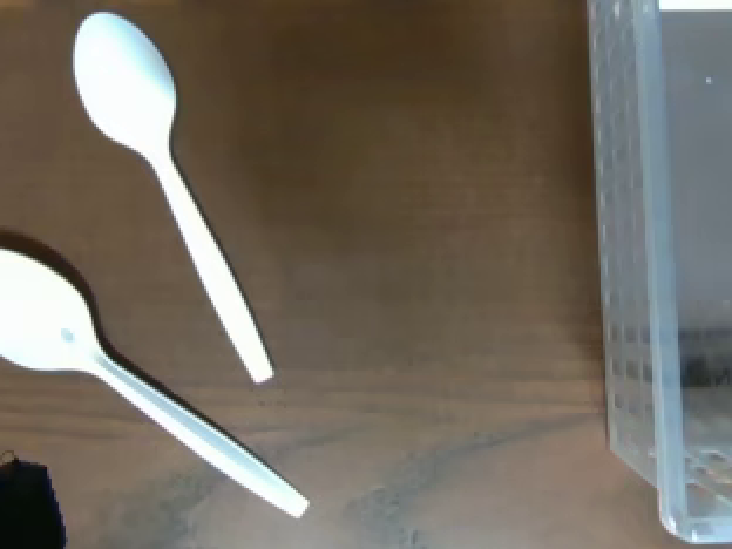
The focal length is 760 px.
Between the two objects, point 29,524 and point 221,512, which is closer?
point 29,524

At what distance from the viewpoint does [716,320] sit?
316 mm

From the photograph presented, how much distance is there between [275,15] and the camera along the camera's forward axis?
321mm

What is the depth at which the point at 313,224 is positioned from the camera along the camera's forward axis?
0.32m

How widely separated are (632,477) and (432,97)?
0.587 feet

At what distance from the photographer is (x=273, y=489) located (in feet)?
1.02

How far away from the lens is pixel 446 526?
0.31m

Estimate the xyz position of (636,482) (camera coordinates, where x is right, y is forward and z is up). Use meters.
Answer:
(0.112, 0.313, -0.086)

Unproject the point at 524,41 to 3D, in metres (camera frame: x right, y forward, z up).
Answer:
(0.069, 0.322, 0.101)

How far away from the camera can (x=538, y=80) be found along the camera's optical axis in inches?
12.66

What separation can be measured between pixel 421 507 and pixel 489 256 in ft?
0.35

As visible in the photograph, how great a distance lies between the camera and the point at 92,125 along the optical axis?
317 mm

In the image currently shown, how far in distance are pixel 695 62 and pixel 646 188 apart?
121 mm

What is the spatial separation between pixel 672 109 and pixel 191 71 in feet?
0.68

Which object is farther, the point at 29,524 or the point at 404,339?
the point at 404,339

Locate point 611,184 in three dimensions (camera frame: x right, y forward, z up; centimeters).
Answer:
(9.8, 29.9, 3.6)

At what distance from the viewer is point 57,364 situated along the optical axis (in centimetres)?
30.9

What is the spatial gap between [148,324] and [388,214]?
0.350 feet

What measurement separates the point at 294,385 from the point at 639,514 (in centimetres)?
15.1

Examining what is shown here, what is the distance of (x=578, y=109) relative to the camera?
0.32m

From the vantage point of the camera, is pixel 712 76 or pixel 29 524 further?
pixel 712 76
